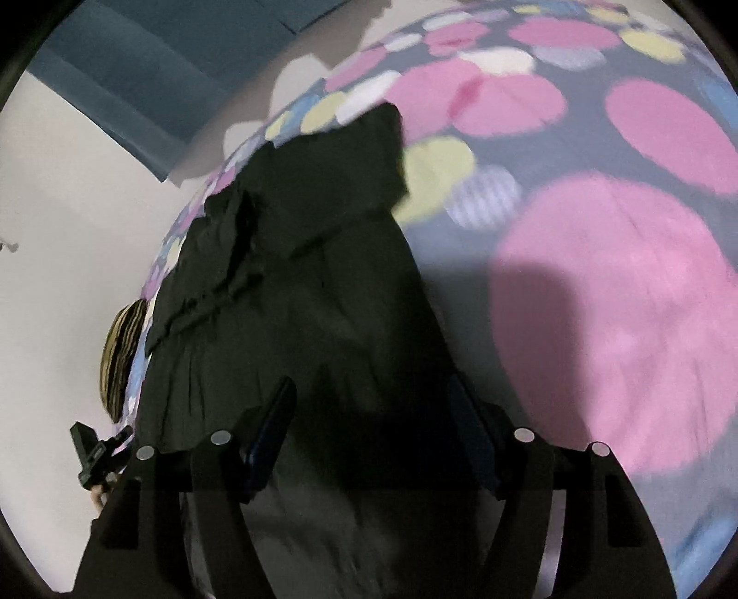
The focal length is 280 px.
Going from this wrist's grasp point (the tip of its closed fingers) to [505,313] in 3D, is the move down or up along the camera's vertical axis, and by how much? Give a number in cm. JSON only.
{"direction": "up", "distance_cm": 3.5}

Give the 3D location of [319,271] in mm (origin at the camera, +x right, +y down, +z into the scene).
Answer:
(-38, -26, 187)

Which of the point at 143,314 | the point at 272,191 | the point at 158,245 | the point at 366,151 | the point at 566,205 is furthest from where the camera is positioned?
the point at 158,245

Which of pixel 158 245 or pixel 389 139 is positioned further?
pixel 158 245

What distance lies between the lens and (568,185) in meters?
0.125

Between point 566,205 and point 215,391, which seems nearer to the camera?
point 566,205

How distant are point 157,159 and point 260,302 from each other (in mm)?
842

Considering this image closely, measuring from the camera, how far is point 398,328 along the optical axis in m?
0.137

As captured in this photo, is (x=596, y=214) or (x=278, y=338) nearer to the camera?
(x=596, y=214)

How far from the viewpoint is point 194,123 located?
1.703ft

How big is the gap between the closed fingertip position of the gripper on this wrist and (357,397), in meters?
0.012

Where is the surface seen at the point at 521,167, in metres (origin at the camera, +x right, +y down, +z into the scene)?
(0.095, -0.093, 0.148)

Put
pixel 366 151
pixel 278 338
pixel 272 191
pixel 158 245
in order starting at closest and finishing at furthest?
pixel 278 338 < pixel 366 151 < pixel 272 191 < pixel 158 245

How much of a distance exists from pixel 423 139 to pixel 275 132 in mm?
404

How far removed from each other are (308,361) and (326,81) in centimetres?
57.8

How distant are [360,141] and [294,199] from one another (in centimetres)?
8.8

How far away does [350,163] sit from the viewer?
0.732 feet

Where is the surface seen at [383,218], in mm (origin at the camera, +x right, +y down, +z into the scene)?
(5, -58, 173)

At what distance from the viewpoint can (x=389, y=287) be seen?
0.150 meters

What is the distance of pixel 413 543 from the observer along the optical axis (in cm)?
8.5

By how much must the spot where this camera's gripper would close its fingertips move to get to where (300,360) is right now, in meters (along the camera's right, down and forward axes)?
(-0.045, -0.007, 0.031)

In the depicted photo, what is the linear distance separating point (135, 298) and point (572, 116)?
158.3 centimetres

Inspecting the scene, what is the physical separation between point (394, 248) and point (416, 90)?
9.69 inches

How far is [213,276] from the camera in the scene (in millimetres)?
275

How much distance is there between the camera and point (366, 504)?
101 mm

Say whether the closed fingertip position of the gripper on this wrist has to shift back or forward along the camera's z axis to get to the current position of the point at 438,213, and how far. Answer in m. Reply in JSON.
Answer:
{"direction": "forward", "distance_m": 0.046}

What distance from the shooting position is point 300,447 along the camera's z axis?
5.31 inches
